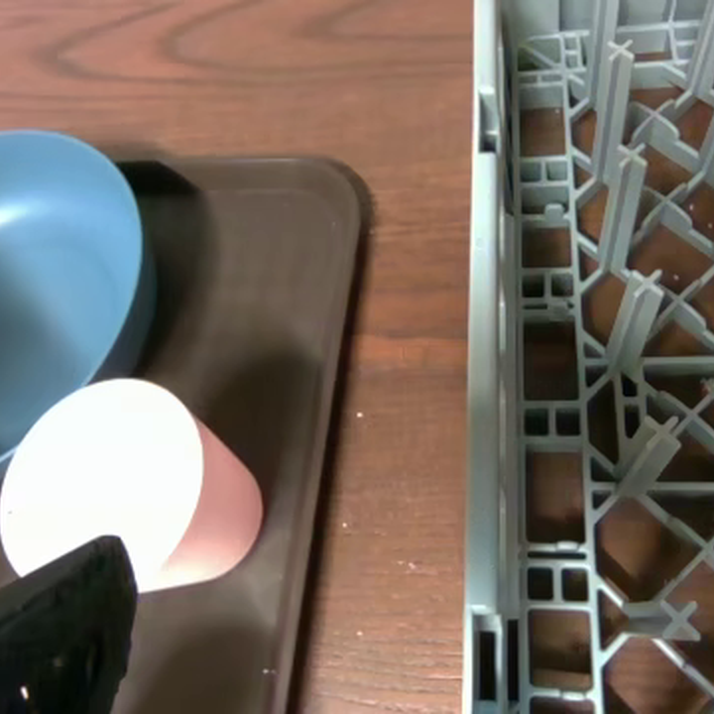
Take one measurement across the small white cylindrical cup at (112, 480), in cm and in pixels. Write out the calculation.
Actual span ≈ 9.6 cm
Edge pixels: (10, 467), (260, 501)
Apparent span = sqrt((260 - 10)^2 + (501 - 467)^2) = 252 px
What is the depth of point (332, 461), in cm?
30.6
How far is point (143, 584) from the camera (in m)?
0.214
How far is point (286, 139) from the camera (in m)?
0.389
